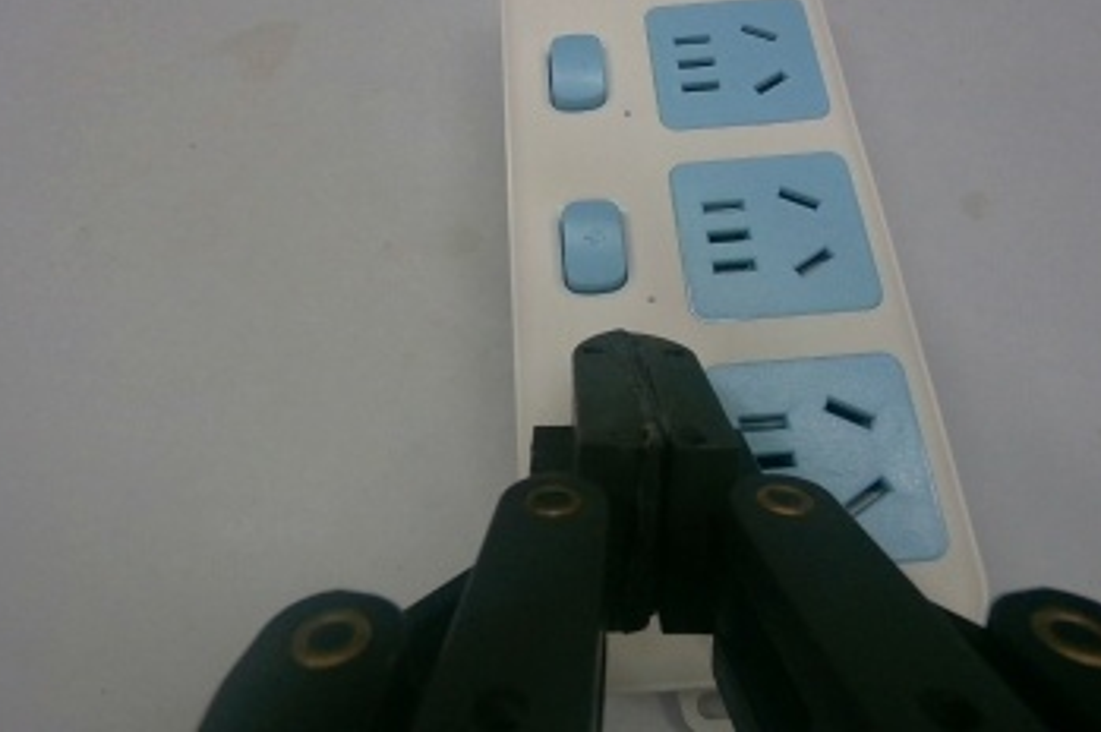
the small blue switch at pixel column 594, row 219 - width:
1.1 cm
the power strip at pixel column 698, row 235 camera distance:
12.6 cm
